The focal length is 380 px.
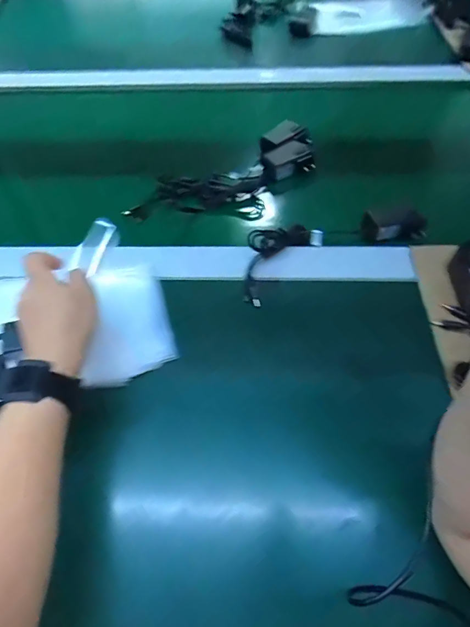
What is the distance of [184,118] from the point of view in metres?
0.981

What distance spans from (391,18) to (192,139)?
0.575 metres

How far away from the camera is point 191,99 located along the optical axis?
94.6 cm

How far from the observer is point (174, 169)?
1074 millimetres

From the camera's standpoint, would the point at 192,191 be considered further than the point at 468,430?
Yes

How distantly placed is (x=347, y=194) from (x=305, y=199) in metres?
0.094

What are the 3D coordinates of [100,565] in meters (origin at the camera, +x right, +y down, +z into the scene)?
(-0.138, 0.259, 0.394)

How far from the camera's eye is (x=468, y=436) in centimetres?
22.7

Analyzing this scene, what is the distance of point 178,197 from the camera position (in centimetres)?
54.0

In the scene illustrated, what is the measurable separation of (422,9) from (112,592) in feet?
3.935

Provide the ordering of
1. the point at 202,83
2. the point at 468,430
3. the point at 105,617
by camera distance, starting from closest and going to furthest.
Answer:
1. the point at 468,430
2. the point at 105,617
3. the point at 202,83

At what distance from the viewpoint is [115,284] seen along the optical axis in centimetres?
47.2

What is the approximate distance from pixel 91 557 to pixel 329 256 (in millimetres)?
424

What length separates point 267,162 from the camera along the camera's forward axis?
0.566m

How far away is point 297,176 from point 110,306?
12.99 inches

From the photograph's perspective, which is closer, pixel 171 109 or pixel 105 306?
pixel 105 306

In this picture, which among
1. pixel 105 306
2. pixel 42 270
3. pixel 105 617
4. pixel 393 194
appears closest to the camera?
pixel 42 270

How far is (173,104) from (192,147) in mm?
111

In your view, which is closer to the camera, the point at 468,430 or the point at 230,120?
the point at 468,430

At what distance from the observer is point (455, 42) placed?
2.541 feet

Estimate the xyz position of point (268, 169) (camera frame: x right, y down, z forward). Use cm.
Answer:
(4.9, -21.2, 56.4)

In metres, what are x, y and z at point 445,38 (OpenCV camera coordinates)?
(0.440, -0.577, 0.804)

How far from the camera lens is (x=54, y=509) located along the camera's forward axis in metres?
0.278
